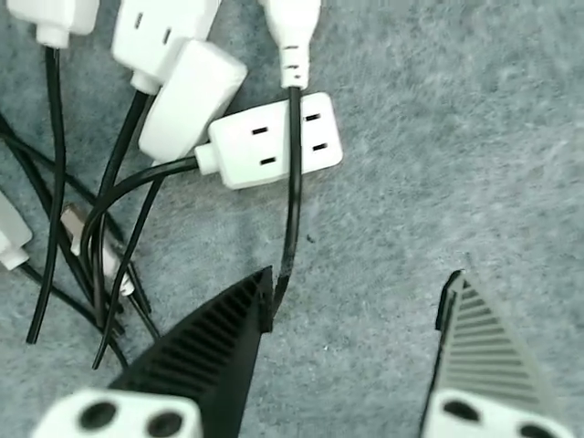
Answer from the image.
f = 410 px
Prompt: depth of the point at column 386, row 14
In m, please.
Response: About 0.161 meters

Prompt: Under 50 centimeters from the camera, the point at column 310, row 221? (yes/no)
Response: Yes

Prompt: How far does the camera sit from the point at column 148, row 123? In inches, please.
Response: About 6.3 inches

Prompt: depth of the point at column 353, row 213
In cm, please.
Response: About 18.7 centimeters

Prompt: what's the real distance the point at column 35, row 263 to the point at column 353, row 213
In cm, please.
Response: About 16.1 centimeters

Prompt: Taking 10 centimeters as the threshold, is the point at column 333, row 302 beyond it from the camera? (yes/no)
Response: Yes

